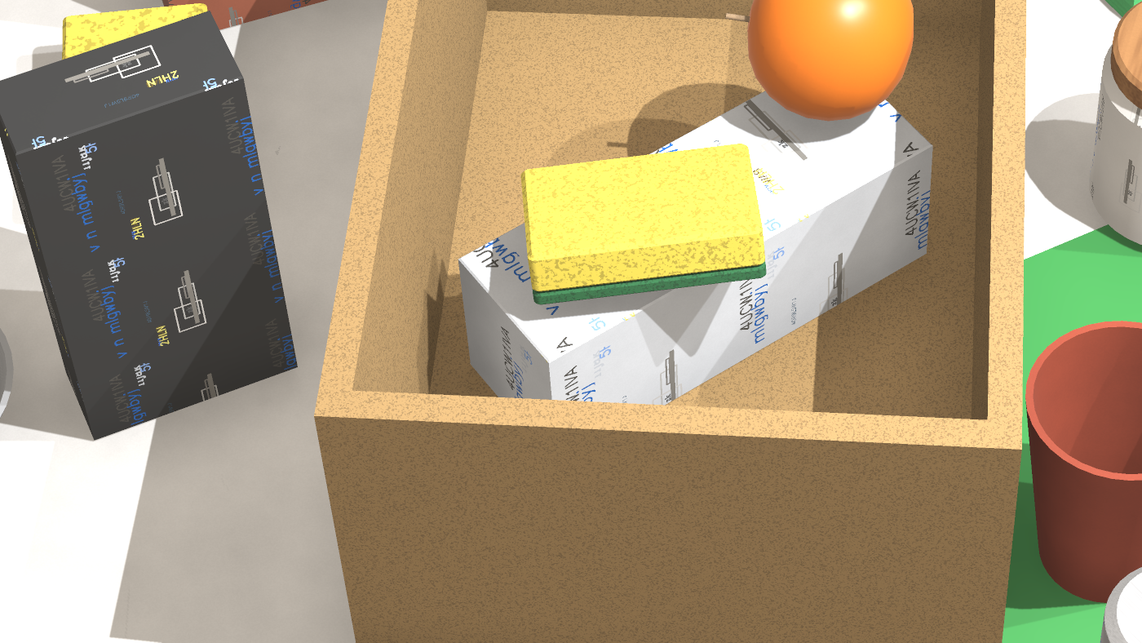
For the log: distance between point [1033, 53] and the box at [148, 222] (m)? Reply in plain English. -> They're about 0.45 metres apart.
Checking: how far is the sponge at [642, 223] from my camera right now (m)? Reply in plain English. -> Somewhere near 1.32 metres.
What's the camera's distance to the box at [148, 222] (m)? Reply in plain English. -> The depth is 1.32 metres.
